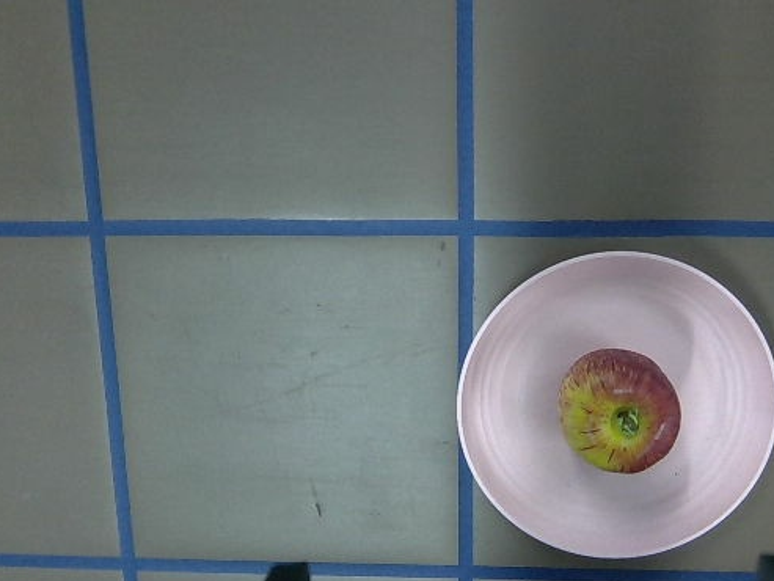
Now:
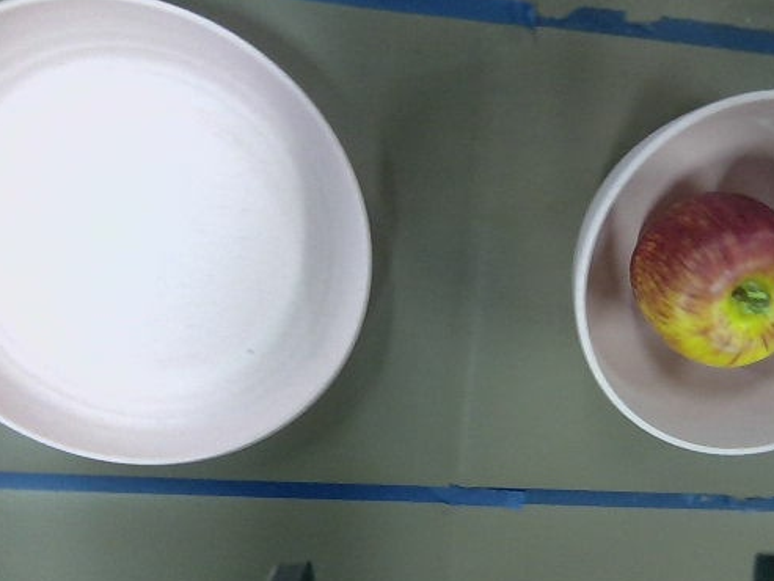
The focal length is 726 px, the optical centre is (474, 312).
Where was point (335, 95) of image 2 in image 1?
[741, 293]
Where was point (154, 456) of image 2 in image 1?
[617, 550]
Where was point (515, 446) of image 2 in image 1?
out of view
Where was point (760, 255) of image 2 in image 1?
out of view
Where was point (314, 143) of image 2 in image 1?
[739, 329]
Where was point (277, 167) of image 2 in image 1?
[703, 344]
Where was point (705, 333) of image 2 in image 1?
out of view
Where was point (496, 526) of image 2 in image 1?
out of view
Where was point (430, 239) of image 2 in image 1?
out of view
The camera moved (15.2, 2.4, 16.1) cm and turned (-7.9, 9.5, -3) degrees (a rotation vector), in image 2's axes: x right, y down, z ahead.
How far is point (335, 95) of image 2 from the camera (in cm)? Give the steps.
Same point in image 1: (741, 293)
Lens distortion: small
Corrected for the turn = (741, 293) rotated by (7.9, -9.5, 3) degrees = (616, 205)
Shift in x = 616 - 335 = 281 px
Pixels from centre = 616 - 474 = 142 px
Depth = (focal length * move right - pixels from centre * move ahead) / shift = (726 * 15.2 - 142 * 16.1) / 281 = (11035.2 - 2286.2) / 281 = 8749 / 281 = 31.1 cm
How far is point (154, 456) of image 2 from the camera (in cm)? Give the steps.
Same point in image 1: (617, 550)
Lens distortion: small
Corrected for the turn = (617, 550) rotated by (7.9, -9.5, 3) degrees = (483, 444)
Shift in x = 483 - 154 = 329 px
Pixels from centre = 483 - 474 = 9 px
Depth = (focal length * move right - pixels from centre * move ahead) / shift = (726 * 15.2 - 9 * 16.1) / 329 = (11035.2 - 144.9) / 329 = 10890.3 / 329 = 33.1 cm
